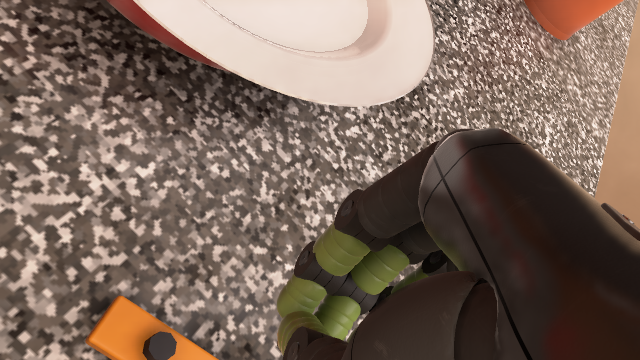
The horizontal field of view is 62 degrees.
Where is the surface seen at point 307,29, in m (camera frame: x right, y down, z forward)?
(-0.008, -0.097, 0.343)

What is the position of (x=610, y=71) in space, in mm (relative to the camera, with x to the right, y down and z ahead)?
(449, -168, 821)

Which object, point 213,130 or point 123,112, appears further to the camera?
point 213,130

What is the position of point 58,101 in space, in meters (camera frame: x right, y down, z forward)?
(-0.143, -0.043, 0.291)

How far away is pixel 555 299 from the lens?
81mm

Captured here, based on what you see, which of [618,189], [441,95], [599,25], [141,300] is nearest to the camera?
[141,300]

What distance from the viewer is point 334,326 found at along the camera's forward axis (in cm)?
18.9

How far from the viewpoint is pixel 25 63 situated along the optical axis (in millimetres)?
288

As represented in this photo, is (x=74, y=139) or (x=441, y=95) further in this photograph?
(x=441, y=95)

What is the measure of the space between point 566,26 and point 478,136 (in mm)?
698

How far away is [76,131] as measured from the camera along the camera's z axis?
0.951 ft

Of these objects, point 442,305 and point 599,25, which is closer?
point 442,305

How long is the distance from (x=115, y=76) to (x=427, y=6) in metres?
0.239

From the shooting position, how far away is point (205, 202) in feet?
1.045

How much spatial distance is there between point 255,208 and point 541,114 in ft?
1.401

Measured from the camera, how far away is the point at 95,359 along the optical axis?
251mm

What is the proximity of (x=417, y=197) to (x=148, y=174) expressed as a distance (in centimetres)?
19.9

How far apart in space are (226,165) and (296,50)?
0.277 ft

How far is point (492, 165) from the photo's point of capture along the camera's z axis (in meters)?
0.117

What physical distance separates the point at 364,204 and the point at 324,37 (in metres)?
0.208

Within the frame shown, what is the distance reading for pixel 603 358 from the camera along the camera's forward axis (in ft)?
0.233

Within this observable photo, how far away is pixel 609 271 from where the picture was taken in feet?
0.264

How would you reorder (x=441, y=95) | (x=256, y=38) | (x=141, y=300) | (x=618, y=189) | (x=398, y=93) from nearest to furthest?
(x=141, y=300) < (x=256, y=38) < (x=398, y=93) < (x=441, y=95) < (x=618, y=189)
